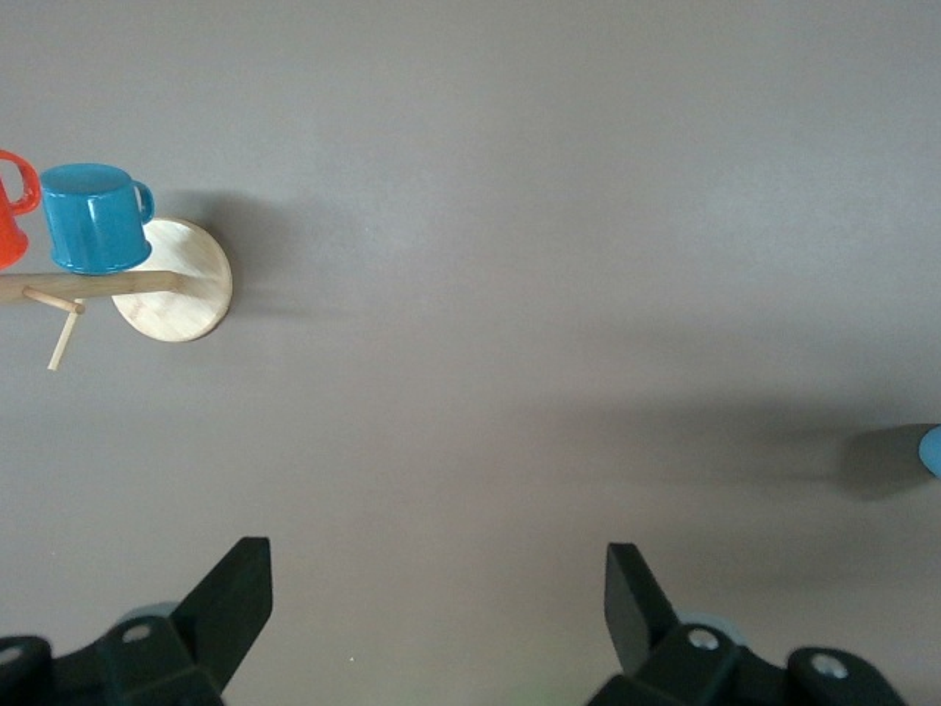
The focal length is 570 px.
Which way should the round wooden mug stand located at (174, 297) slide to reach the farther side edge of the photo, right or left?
Right
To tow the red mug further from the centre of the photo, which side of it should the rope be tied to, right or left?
Left
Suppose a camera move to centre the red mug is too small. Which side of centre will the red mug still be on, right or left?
Left
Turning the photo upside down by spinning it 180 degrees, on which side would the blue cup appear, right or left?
Right
